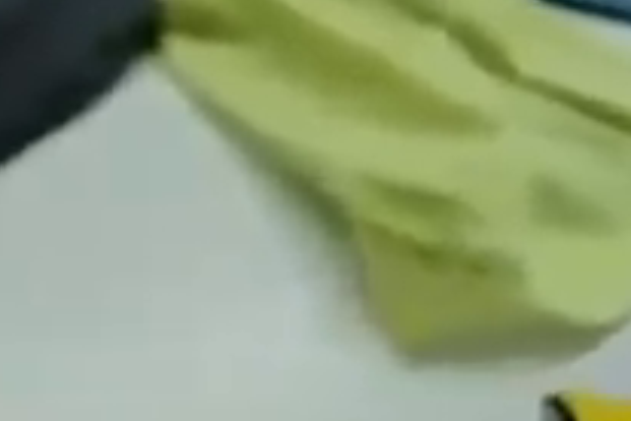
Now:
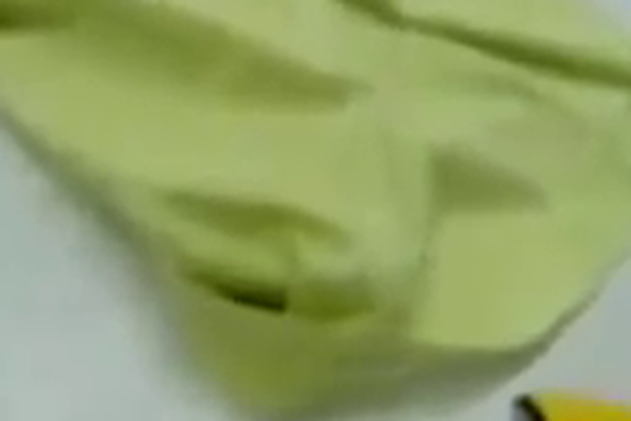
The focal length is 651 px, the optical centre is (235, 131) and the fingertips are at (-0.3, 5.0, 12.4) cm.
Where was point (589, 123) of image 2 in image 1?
out of view
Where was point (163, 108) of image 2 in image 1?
[336, 117]
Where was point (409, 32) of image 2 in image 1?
[520, 86]
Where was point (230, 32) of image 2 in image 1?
[391, 64]
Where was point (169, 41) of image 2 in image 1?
[339, 65]
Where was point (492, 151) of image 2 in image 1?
[580, 184]
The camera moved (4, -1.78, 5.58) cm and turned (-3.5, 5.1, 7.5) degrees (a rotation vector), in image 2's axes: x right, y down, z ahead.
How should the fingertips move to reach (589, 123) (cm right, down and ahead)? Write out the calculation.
Same point in image 1: out of view, so can't triangulate
Estimated depth ≈ 23.6 cm
Right of the camera ≈ 14.4 cm
Down from the camera ≈ -0.3 cm
From the fingertips = (right, down, depth) − fingertips = (14.4, -0.3, 23.6) − (-0.3, 5.0, 12.4) = (14.7, -5.3, 11.2) cm
Between the fingers? no
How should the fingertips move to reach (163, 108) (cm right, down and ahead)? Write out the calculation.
Same point in image 1: (336, 117)
Lens distortion: small
Without the rotation = (336, 117) rotated by (3.5, -5.1, -7.5) degrees = (272, 68)
Disparity in x = 272 − 163 = 109 px
Pixels from centre = 272 − 235 = 37 px
Depth = (focal length × move right − pixels from centre × move ahead) / disparity = (651 × 4 − 37 × 5.58) / 109 = (2604 − 206.46) / 109 = 2397.54 / 109 = 22.0 cm
Right of the camera = (x − centre x) × depth / focal length = (163 − 235) × 22.0 / 651 = -2.4 cm
Down from the camera = (y − centre y) × depth / focal length = (108 − 131) × 22.0 / 651 = -0.8 cm
From the fingertips = (right, down, depth) − fingertips = (-2.4, -0.8, 22.0) − (-0.3, 5.0, 12.4) = (-2.1, -5.8, 9.6) cm
Between the fingers? no
